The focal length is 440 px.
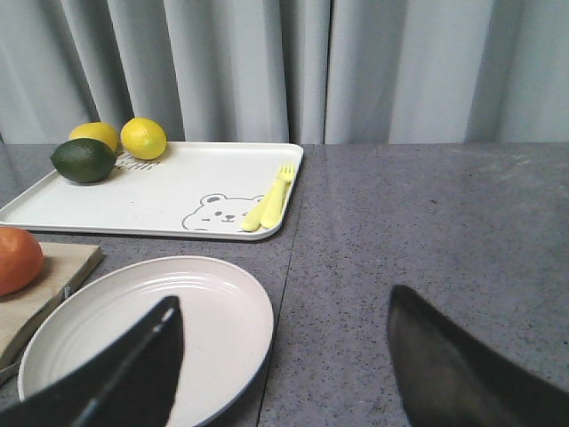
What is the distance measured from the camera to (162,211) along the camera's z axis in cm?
57.4

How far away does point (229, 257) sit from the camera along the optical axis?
0.484m

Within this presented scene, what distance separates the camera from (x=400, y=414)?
31.0 cm

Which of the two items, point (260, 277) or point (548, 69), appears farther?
point (548, 69)

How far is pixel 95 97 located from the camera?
769 millimetres

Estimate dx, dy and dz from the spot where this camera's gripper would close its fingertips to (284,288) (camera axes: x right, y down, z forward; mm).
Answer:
(-1, 53, 317)

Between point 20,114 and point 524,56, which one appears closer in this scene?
point 524,56

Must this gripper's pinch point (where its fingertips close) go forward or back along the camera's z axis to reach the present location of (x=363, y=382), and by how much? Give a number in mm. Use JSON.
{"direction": "forward", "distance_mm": 218}

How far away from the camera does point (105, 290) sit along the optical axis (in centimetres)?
42.2

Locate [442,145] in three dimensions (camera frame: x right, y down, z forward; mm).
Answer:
(259, -93, 708)

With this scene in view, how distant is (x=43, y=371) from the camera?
345mm

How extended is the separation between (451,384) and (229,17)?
0.679 metres

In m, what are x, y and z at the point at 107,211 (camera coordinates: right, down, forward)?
(-0.231, 0.011, 0.583)

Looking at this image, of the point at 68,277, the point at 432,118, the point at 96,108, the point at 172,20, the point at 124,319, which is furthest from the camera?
the point at 96,108

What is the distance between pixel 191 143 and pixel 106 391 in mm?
694

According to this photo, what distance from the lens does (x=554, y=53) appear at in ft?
2.094

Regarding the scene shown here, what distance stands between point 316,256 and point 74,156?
381mm

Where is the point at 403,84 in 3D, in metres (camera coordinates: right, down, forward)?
(0.192, -0.187, 0.695)

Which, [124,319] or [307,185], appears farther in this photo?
[307,185]

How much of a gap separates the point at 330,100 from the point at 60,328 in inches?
20.02

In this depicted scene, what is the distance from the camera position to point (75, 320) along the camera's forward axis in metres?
0.393

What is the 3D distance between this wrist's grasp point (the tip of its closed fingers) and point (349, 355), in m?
0.262

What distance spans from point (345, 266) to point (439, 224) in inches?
5.43

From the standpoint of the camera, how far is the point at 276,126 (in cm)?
74.6

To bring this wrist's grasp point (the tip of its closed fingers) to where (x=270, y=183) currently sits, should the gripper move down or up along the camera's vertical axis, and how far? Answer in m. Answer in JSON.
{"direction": "up", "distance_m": 0.060}

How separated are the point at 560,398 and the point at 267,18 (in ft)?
2.169

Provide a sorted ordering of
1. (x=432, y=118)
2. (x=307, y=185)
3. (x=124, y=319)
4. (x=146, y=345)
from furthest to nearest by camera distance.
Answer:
(x=432, y=118) > (x=307, y=185) > (x=124, y=319) > (x=146, y=345)
